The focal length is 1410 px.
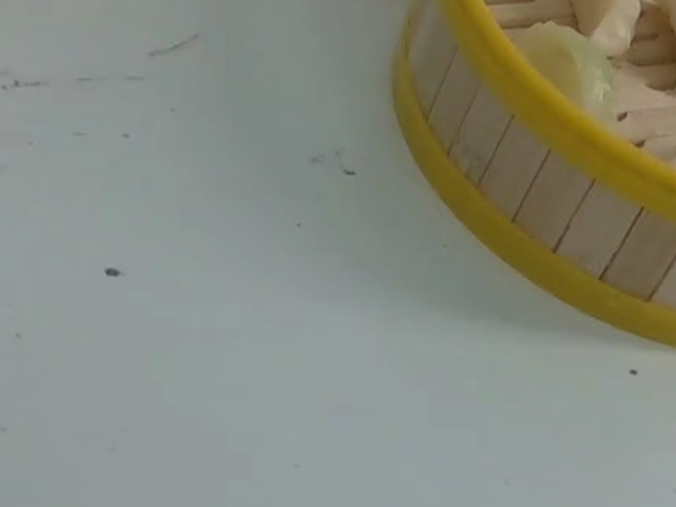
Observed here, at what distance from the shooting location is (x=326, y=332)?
1.472 ft

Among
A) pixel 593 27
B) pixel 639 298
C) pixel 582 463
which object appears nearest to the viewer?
pixel 582 463

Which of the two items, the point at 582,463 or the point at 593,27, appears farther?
the point at 593,27

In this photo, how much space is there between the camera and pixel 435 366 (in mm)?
451

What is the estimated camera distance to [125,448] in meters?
0.40

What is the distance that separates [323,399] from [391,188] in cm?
10.5

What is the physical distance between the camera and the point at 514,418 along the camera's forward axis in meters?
0.45

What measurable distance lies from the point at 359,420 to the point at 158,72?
0.16 metres

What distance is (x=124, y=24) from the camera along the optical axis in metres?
0.53

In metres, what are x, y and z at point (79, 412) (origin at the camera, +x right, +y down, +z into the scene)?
(-0.073, 0.045, 0.401)

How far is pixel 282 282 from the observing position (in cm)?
45.8

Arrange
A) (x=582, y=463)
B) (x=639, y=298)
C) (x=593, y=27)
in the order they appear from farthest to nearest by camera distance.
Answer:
(x=593, y=27) > (x=639, y=298) > (x=582, y=463)

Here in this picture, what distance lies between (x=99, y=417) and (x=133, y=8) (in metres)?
0.19

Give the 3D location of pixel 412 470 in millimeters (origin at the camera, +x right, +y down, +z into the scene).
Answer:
(22, 65, 420)

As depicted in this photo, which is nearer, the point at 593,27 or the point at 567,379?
the point at 567,379

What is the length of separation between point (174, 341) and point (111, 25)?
0.15 meters

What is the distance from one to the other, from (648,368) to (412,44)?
149mm

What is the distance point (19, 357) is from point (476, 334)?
0.489 ft

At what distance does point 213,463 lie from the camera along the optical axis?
1.315 feet

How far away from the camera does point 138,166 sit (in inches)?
18.71

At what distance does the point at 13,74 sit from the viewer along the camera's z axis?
0.49 m

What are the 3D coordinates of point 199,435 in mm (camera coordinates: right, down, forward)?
(-40, 53, 406)
